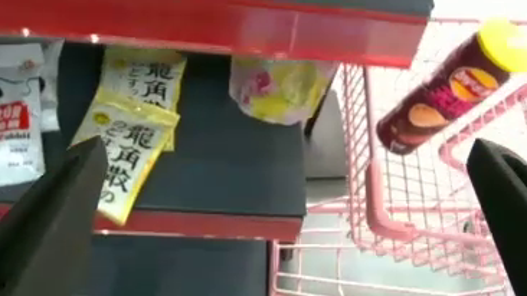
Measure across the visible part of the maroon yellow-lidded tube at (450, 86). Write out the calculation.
True size ≈ 6.0 cm
Opposite edges: (438, 68), (467, 109)
Size in pixels = √((467 − 438)² + (109 − 68)²) = 50 px
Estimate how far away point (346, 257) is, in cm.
124.1
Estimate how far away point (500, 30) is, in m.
0.504
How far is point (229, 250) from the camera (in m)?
1.061
